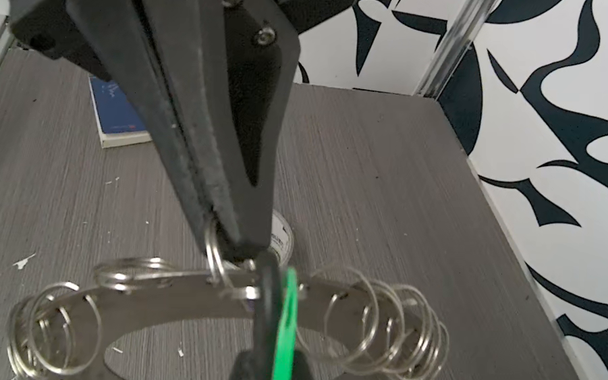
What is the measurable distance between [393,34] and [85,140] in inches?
21.06

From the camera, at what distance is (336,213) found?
1.990 feet

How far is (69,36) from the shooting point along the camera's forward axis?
0.437 ft

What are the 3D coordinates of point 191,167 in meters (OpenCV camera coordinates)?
(-0.028, -0.006, 0.108)

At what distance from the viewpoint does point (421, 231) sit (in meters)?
0.632

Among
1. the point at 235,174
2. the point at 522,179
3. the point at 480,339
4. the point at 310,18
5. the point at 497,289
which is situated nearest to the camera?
the point at 235,174

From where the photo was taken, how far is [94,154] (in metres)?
0.547

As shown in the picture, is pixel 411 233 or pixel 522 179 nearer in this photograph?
pixel 411 233

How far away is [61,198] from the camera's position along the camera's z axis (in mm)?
501

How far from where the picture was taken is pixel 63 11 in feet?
0.406

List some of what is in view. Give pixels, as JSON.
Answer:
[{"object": "keyring", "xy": [155, 309]}]

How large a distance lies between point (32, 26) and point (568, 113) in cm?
65.9

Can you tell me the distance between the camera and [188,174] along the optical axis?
0.108 meters

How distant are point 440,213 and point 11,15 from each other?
0.612 metres

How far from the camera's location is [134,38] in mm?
108

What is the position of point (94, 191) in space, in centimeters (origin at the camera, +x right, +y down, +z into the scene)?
(-24.6, -0.1, 51.8)

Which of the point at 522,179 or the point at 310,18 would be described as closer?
the point at 310,18

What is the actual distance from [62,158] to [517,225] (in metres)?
0.631
